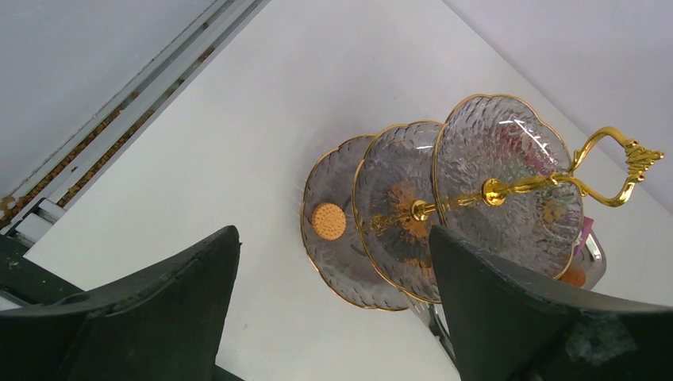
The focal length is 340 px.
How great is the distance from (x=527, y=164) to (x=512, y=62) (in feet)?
1.595

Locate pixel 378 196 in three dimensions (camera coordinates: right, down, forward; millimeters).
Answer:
(39, 5, 332)

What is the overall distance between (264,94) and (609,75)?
60.7 cm

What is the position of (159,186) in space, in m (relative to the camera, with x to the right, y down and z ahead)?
(-0.210, -0.006, 0.397)

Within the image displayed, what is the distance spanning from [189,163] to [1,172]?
18.3 cm

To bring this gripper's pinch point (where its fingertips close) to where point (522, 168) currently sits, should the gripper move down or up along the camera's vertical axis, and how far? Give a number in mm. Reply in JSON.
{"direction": "up", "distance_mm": 37}

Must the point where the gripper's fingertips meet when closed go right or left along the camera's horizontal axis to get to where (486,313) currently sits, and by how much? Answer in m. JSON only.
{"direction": "right", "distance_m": 0.043}

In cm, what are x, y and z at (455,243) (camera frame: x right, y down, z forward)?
(4.1, 1.8, 11.9)

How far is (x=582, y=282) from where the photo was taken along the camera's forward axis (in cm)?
60.4

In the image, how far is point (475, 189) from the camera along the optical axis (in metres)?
0.277

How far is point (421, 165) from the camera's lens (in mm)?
349

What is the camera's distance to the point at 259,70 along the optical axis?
0.476m

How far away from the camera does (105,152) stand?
40.6 cm

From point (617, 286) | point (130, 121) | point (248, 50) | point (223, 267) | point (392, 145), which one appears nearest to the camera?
point (223, 267)

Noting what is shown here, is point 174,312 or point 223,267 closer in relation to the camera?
point 174,312

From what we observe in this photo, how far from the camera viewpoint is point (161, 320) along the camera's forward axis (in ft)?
0.270

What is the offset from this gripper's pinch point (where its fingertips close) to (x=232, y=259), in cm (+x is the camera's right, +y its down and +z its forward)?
(-4.2, 1.0, -1.0)

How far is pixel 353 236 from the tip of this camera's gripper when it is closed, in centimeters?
32.3

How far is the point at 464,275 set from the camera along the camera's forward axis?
0.109 metres

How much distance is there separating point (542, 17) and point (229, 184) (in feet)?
1.934

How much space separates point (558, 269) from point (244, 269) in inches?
12.80

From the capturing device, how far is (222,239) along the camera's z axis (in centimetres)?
12.5

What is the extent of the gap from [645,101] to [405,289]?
625 millimetres

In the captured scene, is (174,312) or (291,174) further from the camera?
(291,174)

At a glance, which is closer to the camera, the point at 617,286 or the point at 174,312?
the point at 174,312

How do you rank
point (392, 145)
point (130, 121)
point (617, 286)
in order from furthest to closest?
point (617, 286), point (130, 121), point (392, 145)

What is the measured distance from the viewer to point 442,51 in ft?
2.020
